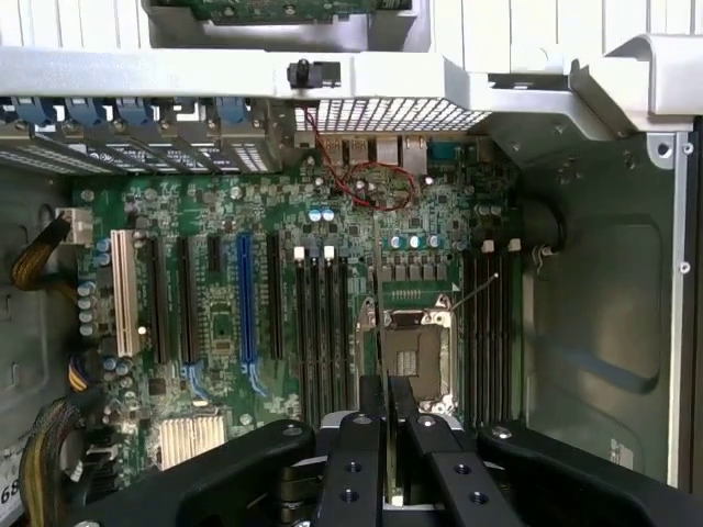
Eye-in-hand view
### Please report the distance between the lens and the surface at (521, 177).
Around 32.9 centimetres.

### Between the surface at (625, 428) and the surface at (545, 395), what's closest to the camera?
The surface at (625, 428).

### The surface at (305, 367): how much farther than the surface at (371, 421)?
Around 20.7 centimetres.

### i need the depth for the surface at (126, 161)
Around 25.7 centimetres.

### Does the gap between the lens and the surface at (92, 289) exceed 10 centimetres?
Yep.

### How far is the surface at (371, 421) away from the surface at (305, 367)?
Around 21.3 centimetres.

